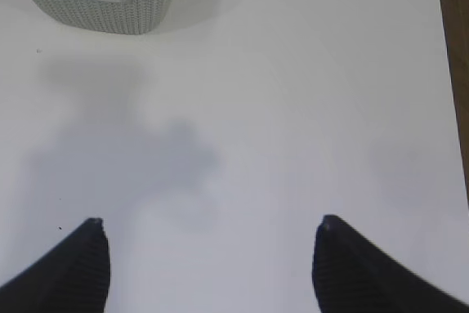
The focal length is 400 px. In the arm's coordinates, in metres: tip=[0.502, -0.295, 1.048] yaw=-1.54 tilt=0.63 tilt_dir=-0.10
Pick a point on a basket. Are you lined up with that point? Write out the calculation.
Basket: pixel (98, 4)
Where the gripper would land if lowered vertically: (178, 225)
Offset right in the picture ≈ -0.074 m
Offset up in the picture ≈ 0.192 m
Picture right, in the arm's axes = (cos(yaw), sin(yaw)) = (cos(-1.54), sin(-1.54)) = (0.031, -1.000)
Picture up, in the arm's axes = (-sin(yaw), cos(yaw)) = (1.000, 0.031)
Move = offset right × picture right + offset up × picture up = -0.074 × (0.031, -1.000) + 0.192 × (1.000, 0.031) = (0.190, 0.080) m
Target = tip + move = (0.502, -0.295) + (0.190, 0.080) = (0.692, -0.215) m
Length of the move = √(0.190² + 0.080²) = 0.206 m
Lined up (within 0.02 m)? 0.206 ≥ 0.02, so no
